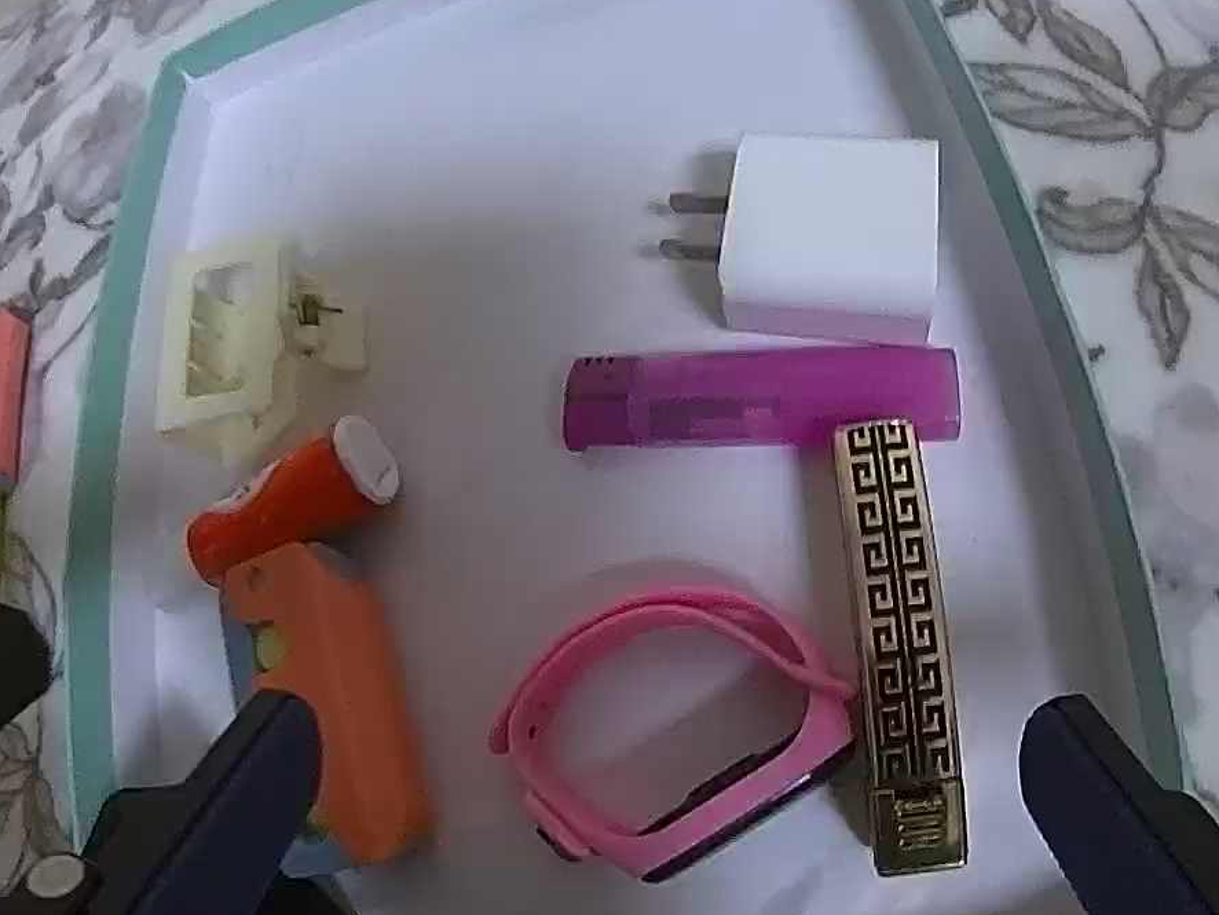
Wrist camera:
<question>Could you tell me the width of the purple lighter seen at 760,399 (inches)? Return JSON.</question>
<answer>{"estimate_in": 0.8}</answer>
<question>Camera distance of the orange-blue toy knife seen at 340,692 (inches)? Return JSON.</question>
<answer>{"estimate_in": 6.1}</answer>
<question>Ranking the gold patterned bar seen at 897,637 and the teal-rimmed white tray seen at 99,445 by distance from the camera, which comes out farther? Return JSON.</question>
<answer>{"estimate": "teal-rimmed white tray"}</answer>
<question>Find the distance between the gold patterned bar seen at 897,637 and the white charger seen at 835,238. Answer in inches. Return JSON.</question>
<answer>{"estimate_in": 2.9}</answer>
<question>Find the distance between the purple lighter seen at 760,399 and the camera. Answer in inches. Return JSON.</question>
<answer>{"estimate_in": 6.5}</answer>
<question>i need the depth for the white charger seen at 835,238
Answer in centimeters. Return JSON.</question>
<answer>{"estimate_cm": 15.5}</answer>
